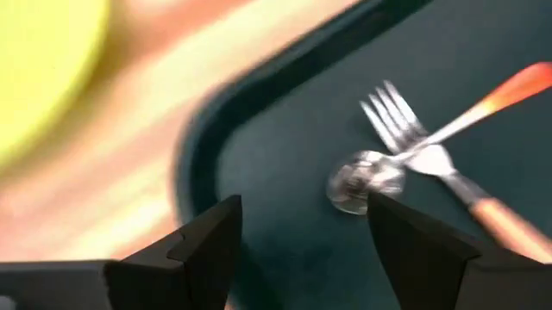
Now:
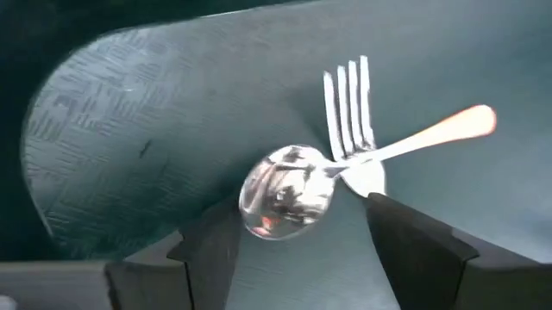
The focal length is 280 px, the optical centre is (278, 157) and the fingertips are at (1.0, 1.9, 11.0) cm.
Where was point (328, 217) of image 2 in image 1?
[406, 196]
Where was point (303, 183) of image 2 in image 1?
[372, 175]
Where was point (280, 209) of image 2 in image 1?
[354, 191]
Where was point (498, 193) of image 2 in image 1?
out of view
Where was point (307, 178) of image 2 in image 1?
[374, 171]
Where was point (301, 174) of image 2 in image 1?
[368, 169]
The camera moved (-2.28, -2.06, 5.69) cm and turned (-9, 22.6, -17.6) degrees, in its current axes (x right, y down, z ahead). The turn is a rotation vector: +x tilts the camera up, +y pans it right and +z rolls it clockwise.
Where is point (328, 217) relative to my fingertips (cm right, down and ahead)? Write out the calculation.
In image 1: (406, 196)
Lens distortion: small
With the camera's turn undone = (406, 196) rotated by (9, -22.6, 17.6) degrees = (279, 168)
Shift in x = 279 − 328 = -49 px
Pixels from centre = 279 − 278 = 1 px
Depth = (focal length × move right − pixels from centre × move ahead) ÷ shift = (280 × (-2.28) − 1 × 5.69) ÷ (-49) = (-638.4 − 5.69) ÷ (-49) = -644.09 ÷ (-49) = 13.1 cm
Right of the camera = (x − centre x) × depth ÷ focal length = (328 − 278) × 13.1 ÷ 280 = 2.3 cm
Down from the camera = (y − centre y) × depth ÷ focal length = (217 − 157) × 13.1 ÷ 280 = 2.8 cm
From the fingertips = (right, down, depth) − fingertips = (2.3, 2.8, 13.1) − (1.0, 1.9, 11.0) = (1.3, 0.9, 2.1) cm
Between the fingers? no
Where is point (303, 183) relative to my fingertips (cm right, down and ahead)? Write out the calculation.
In image 1: (372, 175)
Lens distortion: small
With the camera's turn undone = (372, 175) rotated by (9, -22.6, 17.6) degrees = (257, 141)
Shift in x = 257 − 303 = -46 px
Pixels from centre = 257 − 278 = -21 px
Depth = (focal length × move right − pixels from centre × move ahead) ÷ shift = (280 × (-2.28) − (-21) × 5.69) ÷ (-46) = (-638.4 − (-119.49)) ÷ (-46) = -518.91 ÷ (-46) = 11.3 cm
Right of the camera = (x − centre x) × depth ÷ focal length = (303 − 278) × 11.3 ÷ 280 = 1.0 cm
Down from the camera = (y − centre y) × depth ÷ focal length = (183 − 157) × 11.3 ÷ 280 = 1.0 cm
From the fingertips = (right, down, depth) − fingertips = (1.0, 1.0, 11.3) − (1.0, 1.9, 11.0) = (0.0, -0.9, 0.3) cm
Between the fingers? maybe
